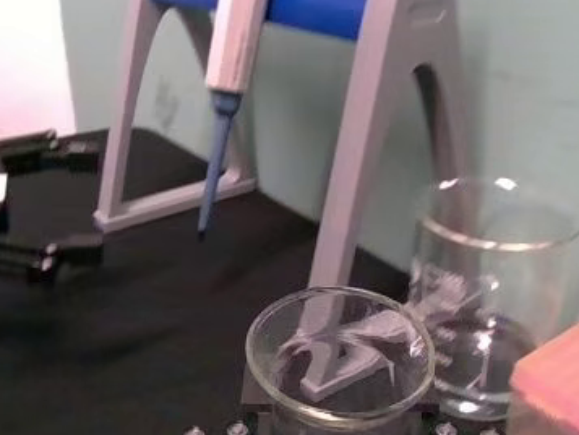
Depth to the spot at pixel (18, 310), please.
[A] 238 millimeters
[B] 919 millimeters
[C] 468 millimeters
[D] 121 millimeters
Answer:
[C] 468 millimeters
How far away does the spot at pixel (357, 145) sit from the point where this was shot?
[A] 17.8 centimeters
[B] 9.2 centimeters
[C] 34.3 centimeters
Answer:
[C] 34.3 centimeters
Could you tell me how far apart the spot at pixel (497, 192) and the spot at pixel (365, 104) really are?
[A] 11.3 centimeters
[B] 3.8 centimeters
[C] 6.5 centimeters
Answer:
[A] 11.3 centimeters
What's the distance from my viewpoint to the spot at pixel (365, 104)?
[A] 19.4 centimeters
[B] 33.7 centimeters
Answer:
[B] 33.7 centimeters
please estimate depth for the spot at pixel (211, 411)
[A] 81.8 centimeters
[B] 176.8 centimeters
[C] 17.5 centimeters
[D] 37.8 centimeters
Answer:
[D] 37.8 centimeters
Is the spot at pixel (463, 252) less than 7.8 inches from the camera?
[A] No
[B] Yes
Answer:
[A] No
